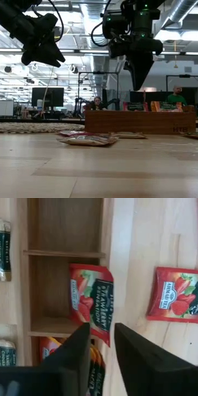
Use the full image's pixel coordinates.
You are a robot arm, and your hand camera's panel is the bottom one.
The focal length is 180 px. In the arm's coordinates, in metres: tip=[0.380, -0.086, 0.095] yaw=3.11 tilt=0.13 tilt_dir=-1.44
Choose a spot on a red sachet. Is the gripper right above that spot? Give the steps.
Red sachet: at (92, 301)
Spot straight below the gripper: (99, 308)
Offset right in the image ≈ -0.006 m
Offset up in the image ≈ 0.004 m
Image right, in the arm's axes = (cos(yaw), sin(yaw)) = (cos(3.11), sin(3.11)) = (-1.000, 0.032)
Image up, in the arm's axes = (-sin(yaw), cos(yaw)) = (-0.032, -1.000)
Move = offset right * image right + offset up * image up = -0.006 * (-1.000, 0.032) + 0.004 * (-0.032, -1.000) = (0.006, -0.004) m
New position = tip + move = (0.380, -0.086) + (0.006, -0.004) = (0.386, -0.090) m
Length of the move = sqrt(0.006^2 + (-0.004)^2) = 0.007 m
Lined up (within 0.02 m)? 0.007 < 0.02, so yes
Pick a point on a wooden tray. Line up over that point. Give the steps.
Wooden tray: at (23, 292)
Spot straight below the gripper: (99, 308)
Offset right in the image ≈ -0.067 m
Offset up in the image ≈ 0.011 m
Image right, in the arm's axes = (cos(yaw), sin(yaw)) = (cos(3.11), sin(3.11)) = (-1.000, 0.032)
Image up, in the arm's axes = (-sin(yaw), cos(yaw)) = (-0.032, -1.000)
Move = offset right * image right + offset up * image up = -0.067 * (-1.000, 0.032) + 0.011 * (-0.032, -1.000) = (0.067, -0.013) m
New position = tip + move = (0.380, -0.086) + (0.067, -0.013) = (0.447, -0.099) m
Length of the move = sqrt(0.067^2 + (-0.013)^2) = 0.068 m
Already lined up (within 0.02 m)? 0.068 >= 0.02, so no
